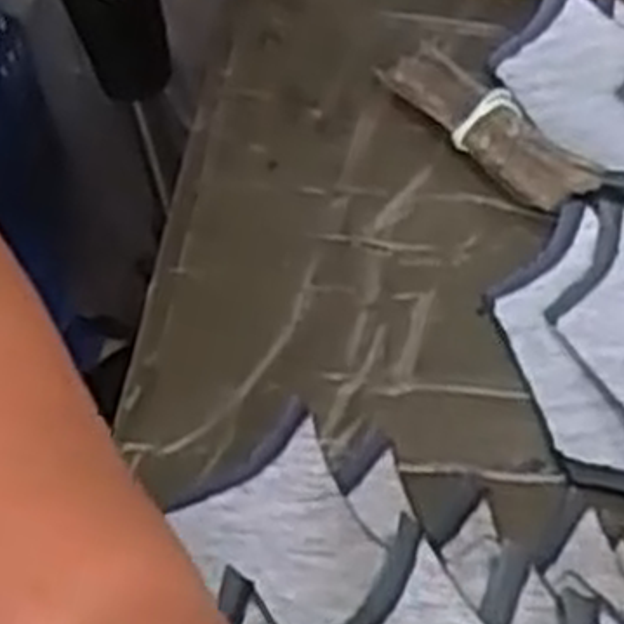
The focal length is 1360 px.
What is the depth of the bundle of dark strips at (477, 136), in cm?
50.4
